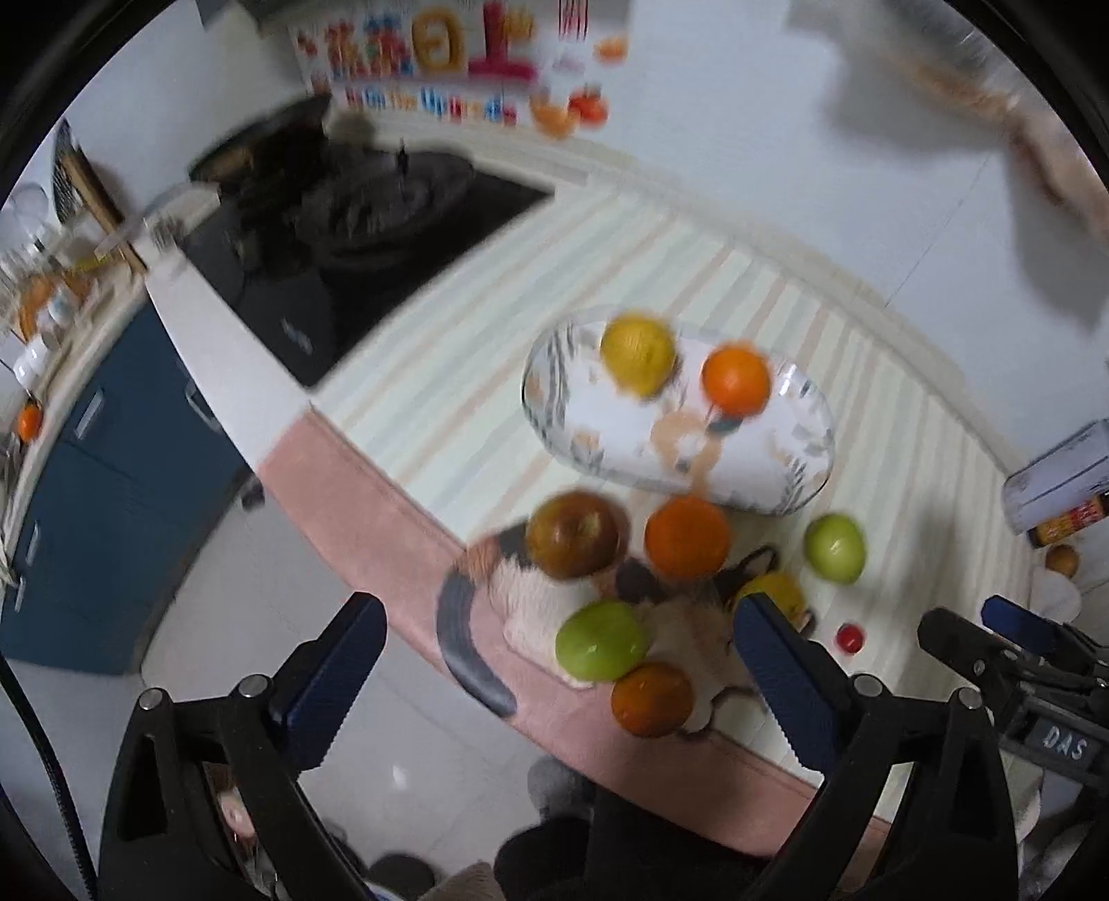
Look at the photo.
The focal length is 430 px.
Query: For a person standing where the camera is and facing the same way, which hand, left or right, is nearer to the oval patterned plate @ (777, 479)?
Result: Right
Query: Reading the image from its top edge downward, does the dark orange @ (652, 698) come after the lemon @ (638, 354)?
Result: Yes
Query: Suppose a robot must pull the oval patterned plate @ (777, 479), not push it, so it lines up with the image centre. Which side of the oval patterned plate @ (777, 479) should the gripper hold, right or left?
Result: Left
